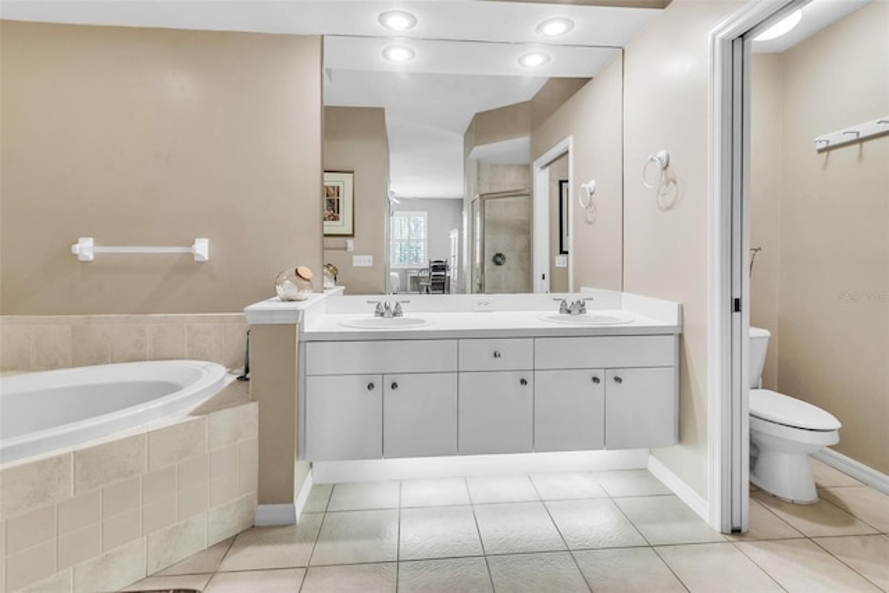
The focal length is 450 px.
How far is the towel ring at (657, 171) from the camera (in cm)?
211.3
